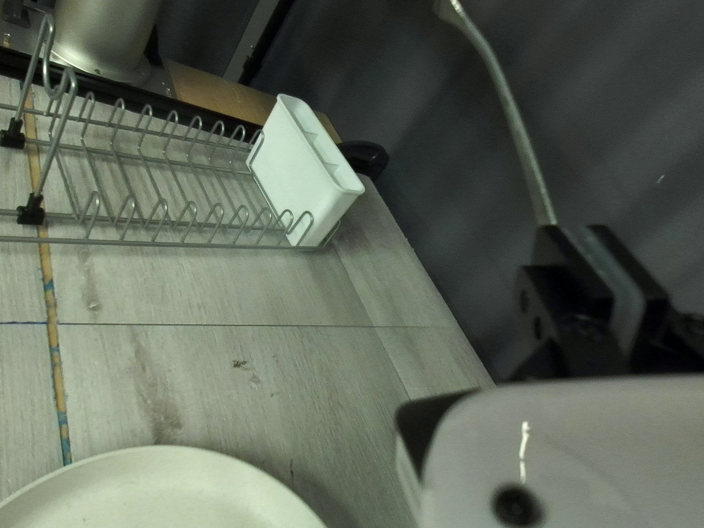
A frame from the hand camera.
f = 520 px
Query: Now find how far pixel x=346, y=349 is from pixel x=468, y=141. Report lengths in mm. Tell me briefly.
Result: It's about 378 mm.
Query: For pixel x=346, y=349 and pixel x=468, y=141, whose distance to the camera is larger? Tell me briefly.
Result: Pixel x=468, y=141 is further away.
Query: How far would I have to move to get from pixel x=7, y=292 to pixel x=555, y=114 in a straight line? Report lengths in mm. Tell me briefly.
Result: Around 611 mm.
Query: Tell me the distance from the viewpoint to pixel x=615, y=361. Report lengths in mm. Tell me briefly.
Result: About 108 mm from the camera.
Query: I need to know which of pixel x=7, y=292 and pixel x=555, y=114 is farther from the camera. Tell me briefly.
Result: Probably pixel x=555, y=114.
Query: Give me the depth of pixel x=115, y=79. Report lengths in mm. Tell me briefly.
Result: 604 mm or so.
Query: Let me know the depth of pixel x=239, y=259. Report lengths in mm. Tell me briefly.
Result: That's 529 mm.
